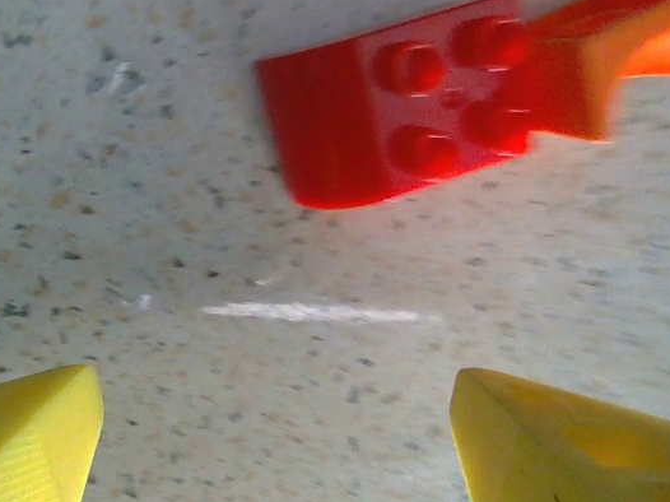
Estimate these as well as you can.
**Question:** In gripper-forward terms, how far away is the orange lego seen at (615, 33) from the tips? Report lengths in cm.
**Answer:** 2.0 centimetres

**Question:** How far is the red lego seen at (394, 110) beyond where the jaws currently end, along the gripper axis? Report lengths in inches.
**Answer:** 0.9 inches

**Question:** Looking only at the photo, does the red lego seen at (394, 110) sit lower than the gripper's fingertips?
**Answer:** no

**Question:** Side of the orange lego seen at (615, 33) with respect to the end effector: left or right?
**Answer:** right

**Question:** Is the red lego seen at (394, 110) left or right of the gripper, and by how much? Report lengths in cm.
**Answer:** right by 2.1 centimetres

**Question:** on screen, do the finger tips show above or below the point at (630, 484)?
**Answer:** above

